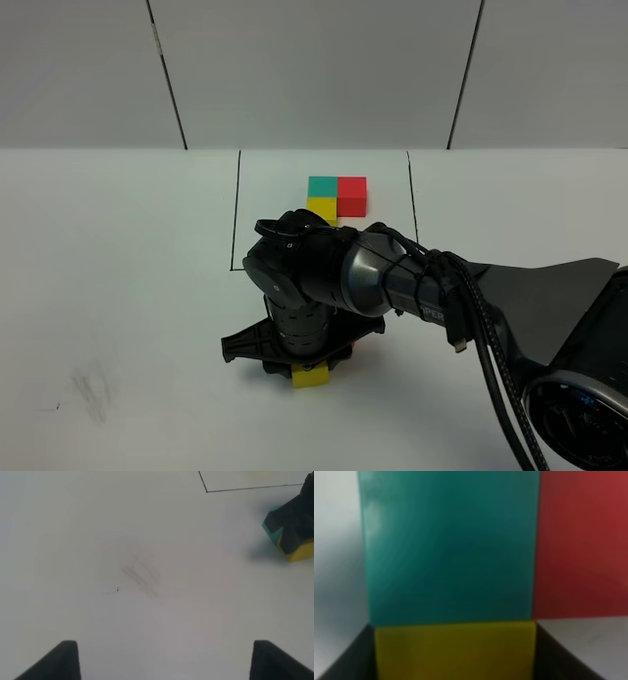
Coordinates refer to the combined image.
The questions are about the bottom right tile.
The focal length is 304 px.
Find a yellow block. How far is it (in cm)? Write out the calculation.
Location: (455, 657)
Opposite edges: (376, 655), (533, 655)
Span in the image = 533 − 376 = 157 px
Real span ≈ 5.0 cm
Distance = focal length × real span / span in the image = 304 × 5.0 / 157 = 9.7 cm
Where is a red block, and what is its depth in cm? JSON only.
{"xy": [583, 531], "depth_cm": 9.4}
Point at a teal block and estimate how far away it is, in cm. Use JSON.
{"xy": [448, 538], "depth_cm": 8.9}
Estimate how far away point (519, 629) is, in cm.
9.5
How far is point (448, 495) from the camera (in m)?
0.086
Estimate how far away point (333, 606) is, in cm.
12.7
